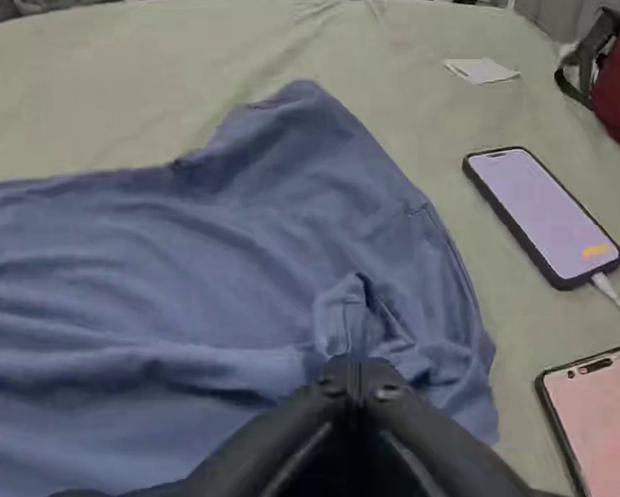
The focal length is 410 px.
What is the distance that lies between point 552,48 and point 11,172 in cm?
86.2

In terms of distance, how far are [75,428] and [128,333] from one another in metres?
0.07

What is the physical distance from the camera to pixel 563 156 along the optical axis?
1.186 ft

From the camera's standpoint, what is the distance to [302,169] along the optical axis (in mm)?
338

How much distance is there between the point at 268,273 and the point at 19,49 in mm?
813

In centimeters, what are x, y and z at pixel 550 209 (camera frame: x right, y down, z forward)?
(20.0, -2.7, 29.9)

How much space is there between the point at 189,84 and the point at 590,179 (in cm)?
48.2

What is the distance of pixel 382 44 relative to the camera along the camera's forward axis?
0.58 m

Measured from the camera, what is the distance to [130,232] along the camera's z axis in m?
0.29

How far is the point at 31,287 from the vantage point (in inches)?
9.87

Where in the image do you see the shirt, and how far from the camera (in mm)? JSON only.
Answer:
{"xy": [96, 300], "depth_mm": 252}

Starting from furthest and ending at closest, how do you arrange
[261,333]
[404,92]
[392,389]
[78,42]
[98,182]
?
[78,42]
[404,92]
[98,182]
[261,333]
[392,389]

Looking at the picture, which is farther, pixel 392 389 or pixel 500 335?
pixel 500 335

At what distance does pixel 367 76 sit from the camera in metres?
0.49

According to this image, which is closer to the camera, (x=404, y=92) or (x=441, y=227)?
(x=441, y=227)

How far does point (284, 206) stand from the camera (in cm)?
31.2

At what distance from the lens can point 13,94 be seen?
0.49 meters

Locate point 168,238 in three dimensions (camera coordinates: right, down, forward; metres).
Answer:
(-0.104, -0.005, 0.292)
